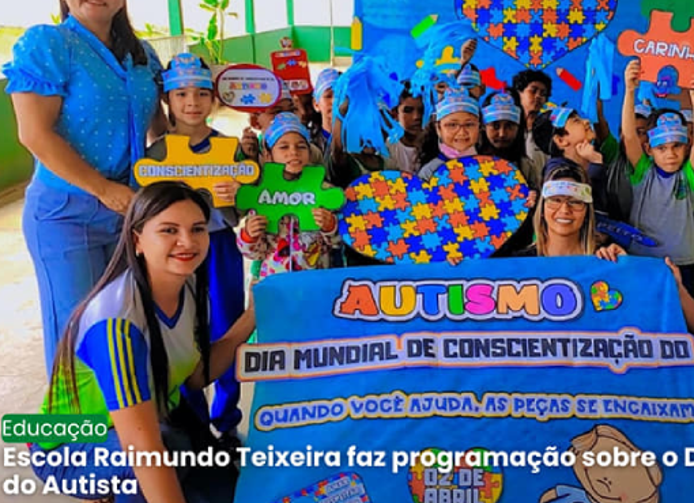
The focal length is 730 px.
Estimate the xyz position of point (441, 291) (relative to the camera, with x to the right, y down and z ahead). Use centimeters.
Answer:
(26, 11, 203)

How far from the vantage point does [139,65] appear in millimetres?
2143

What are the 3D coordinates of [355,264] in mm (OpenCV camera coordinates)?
(28, 40, 2263)

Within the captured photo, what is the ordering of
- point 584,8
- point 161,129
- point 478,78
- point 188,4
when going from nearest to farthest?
point 161,129 → point 478,78 → point 584,8 → point 188,4

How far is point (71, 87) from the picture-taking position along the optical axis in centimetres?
201

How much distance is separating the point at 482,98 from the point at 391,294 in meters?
1.82

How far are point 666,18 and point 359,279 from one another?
4.85 ft

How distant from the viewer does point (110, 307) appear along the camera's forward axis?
1.64 meters

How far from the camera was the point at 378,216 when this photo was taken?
2153 millimetres

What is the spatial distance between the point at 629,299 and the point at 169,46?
7.53 metres

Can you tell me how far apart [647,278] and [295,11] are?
19.9 m

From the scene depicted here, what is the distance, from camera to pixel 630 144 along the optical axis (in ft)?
8.15

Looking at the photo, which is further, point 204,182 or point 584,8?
point 584,8

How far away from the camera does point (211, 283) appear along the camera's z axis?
238cm

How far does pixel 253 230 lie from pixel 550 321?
0.86 metres

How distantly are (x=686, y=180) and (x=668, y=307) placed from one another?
64 centimetres

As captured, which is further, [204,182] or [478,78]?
[478,78]

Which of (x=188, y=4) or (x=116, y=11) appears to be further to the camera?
(x=188, y=4)

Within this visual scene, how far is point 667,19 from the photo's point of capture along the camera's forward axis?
2.51 metres

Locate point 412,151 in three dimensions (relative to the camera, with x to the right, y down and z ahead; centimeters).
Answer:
(24, -36, 264)

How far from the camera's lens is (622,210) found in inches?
97.9

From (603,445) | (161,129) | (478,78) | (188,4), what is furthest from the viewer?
(188,4)

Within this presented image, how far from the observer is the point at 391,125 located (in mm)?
2555
